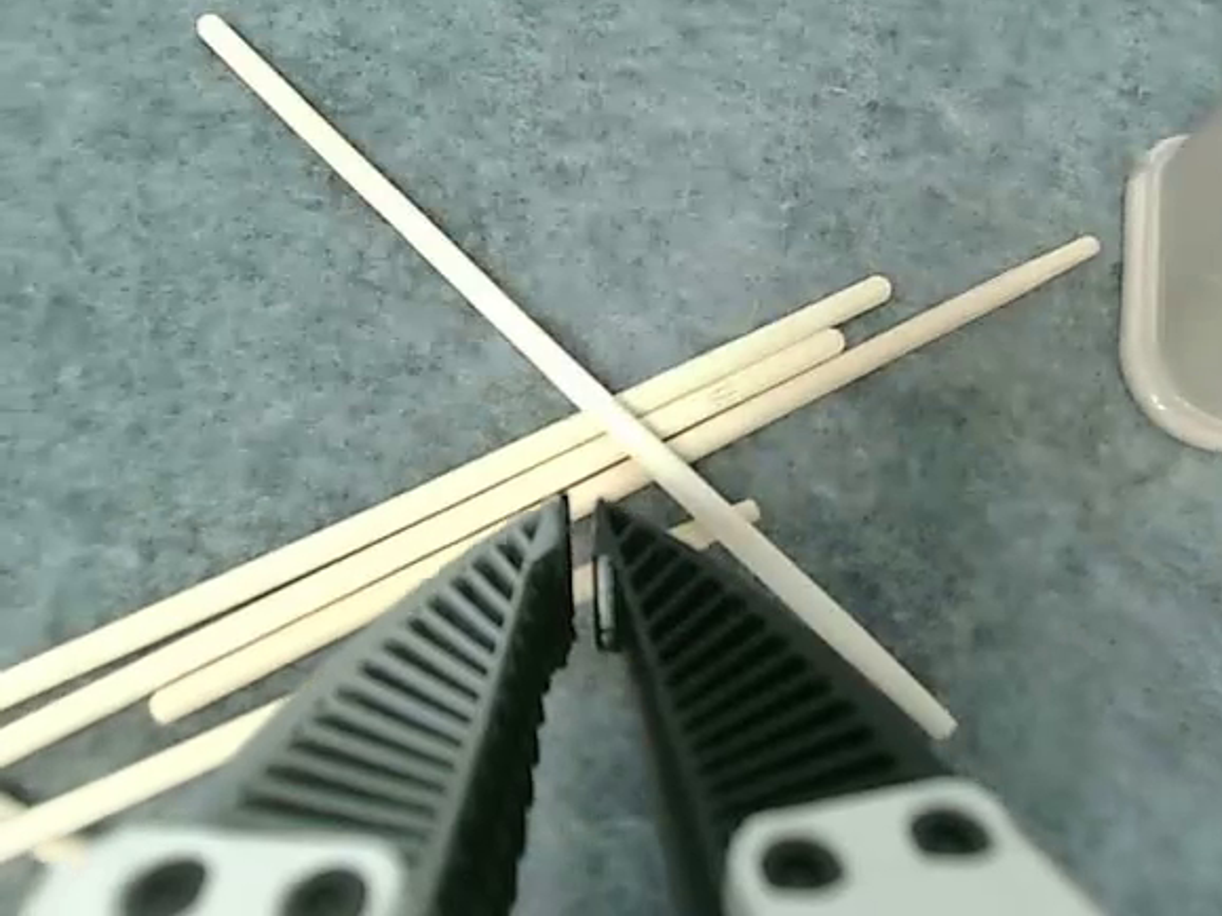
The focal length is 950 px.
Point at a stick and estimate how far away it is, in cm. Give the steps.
Position in the image: (748, 545)
Opposite edges: (198, 23), (947, 733)
Size in pixels = √((947 − 198)² + (733 − 23)²) = 1032 px
Physical size ≈ 19.9 cm
Depth = focal length × physical size / size in pixels = 950 × 19.9 / 1032 = 18.3 cm
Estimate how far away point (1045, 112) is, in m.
0.214
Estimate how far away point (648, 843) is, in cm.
15.3
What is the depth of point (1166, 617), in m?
0.177
